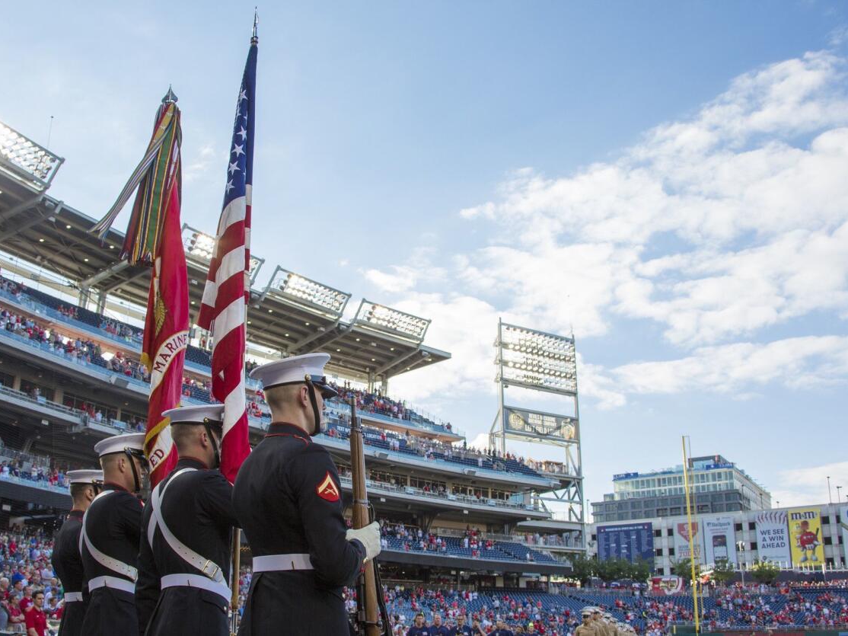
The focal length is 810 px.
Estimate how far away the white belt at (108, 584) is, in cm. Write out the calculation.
Edges: (87, 583), (135, 585)
Real span ≈ 33.2 cm
Span in the image = √((135 - 87)² + (585 - 583)²) = 48 px
Distance = focal length × real span / span in the image = 810 × 33.2 / 48 = 560.3 cm
